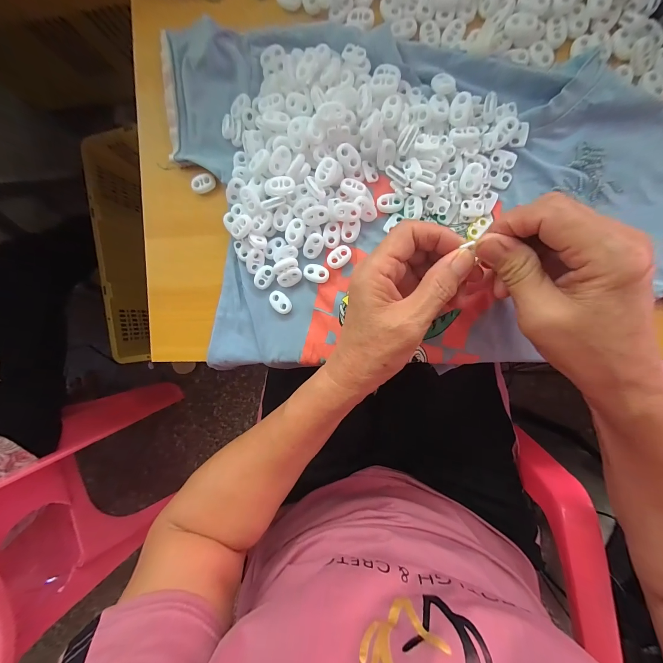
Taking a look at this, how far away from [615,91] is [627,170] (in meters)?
0.056

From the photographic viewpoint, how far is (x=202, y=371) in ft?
2.847

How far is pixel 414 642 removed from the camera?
0.587 ft

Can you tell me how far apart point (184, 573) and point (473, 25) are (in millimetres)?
490

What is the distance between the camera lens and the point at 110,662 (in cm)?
17.0

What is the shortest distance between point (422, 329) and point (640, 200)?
0.207 meters

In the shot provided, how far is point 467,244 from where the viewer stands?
191mm

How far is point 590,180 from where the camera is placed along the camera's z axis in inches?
8.88

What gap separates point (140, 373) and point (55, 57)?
806 millimetres

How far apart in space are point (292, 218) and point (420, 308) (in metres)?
0.139

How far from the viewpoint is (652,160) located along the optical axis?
0.222 metres

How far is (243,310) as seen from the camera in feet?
0.887

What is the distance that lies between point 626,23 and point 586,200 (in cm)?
12.3

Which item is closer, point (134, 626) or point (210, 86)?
point (134, 626)

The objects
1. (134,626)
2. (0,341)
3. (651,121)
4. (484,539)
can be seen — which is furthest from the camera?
(0,341)

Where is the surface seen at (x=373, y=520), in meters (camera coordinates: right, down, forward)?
(0.043, 0.194, 0.300)

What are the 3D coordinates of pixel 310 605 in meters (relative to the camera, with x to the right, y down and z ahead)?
(-0.015, 0.188, 0.201)

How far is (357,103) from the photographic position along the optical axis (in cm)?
23.2

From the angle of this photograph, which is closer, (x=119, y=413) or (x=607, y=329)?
(x=607, y=329)

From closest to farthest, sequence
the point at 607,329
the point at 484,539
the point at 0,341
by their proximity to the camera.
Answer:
the point at 607,329, the point at 484,539, the point at 0,341

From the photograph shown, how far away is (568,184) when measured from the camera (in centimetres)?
23.0

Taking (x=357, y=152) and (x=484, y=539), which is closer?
(x=357, y=152)

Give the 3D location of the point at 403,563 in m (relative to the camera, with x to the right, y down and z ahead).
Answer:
(0.061, 0.195, 0.245)
